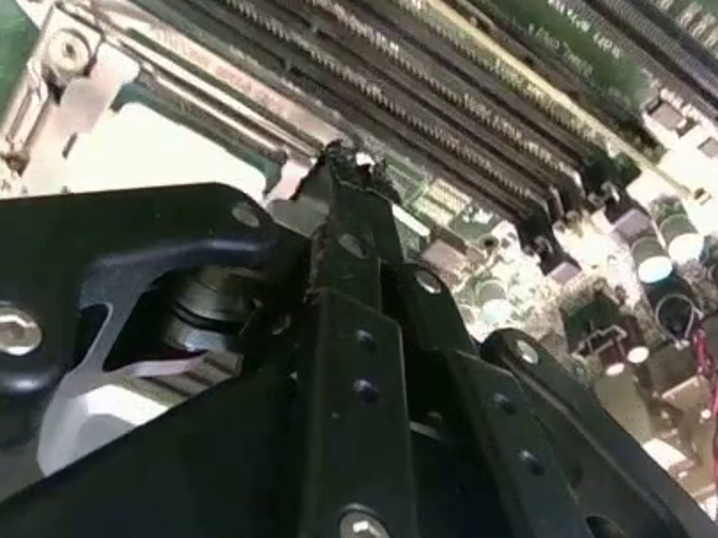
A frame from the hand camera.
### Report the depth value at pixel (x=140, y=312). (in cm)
10.4 cm

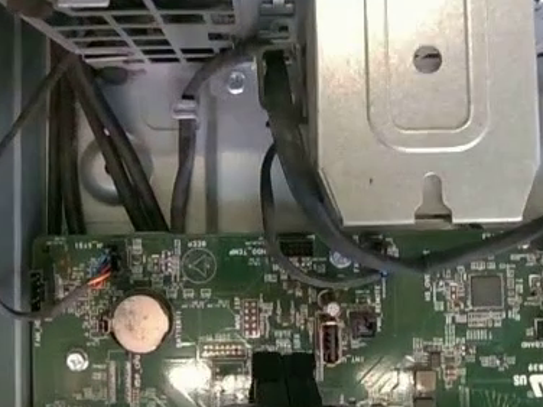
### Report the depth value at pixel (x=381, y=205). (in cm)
12.5 cm

